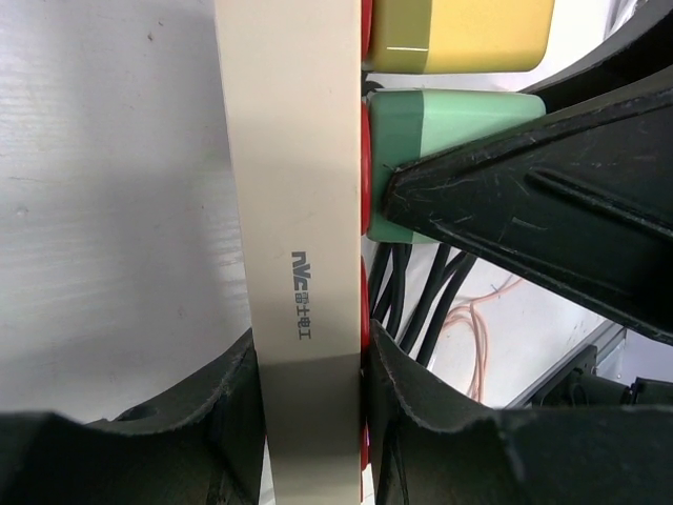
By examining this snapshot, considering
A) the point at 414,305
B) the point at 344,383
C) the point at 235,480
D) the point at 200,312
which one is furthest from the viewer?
the point at 414,305

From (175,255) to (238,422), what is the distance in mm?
94

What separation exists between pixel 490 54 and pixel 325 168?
0.050 m

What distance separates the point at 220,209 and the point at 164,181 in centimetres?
2.5

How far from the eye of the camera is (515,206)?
0.328 feet

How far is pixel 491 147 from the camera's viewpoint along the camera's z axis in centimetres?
9.5

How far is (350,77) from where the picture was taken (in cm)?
8.8

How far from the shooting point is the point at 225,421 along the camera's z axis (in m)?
0.076

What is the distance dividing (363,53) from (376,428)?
0.093m

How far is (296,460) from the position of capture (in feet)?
0.396

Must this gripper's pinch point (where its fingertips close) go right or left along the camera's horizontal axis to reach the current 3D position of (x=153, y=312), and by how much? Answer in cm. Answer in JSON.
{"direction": "left", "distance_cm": 6.6}

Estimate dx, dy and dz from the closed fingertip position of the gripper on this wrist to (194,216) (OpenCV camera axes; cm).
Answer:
(-5.2, -4.0, 1.6)

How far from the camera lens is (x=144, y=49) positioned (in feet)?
0.468

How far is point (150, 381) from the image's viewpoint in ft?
0.533

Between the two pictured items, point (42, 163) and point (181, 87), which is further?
point (181, 87)

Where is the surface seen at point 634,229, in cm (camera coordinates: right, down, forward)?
(7.2, -0.6, 10.0)

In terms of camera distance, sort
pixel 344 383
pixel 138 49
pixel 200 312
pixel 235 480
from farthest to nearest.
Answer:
1. pixel 200 312
2. pixel 138 49
3. pixel 344 383
4. pixel 235 480

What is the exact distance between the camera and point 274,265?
0.326ft

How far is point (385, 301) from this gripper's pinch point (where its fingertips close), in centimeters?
10.0

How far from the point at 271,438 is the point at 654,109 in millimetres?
126

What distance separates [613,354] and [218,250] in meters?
0.751

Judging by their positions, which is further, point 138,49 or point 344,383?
point 138,49

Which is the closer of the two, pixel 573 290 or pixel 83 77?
pixel 573 290

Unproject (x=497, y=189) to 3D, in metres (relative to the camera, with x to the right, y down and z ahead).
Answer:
(0.037, -0.016, 0.098)

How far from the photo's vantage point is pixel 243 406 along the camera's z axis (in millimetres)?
92

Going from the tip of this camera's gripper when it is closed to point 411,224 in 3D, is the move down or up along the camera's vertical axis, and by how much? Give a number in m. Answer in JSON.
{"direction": "up", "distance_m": 0.032}

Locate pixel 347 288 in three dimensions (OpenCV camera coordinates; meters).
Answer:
(0.001, 0.008, 0.103)
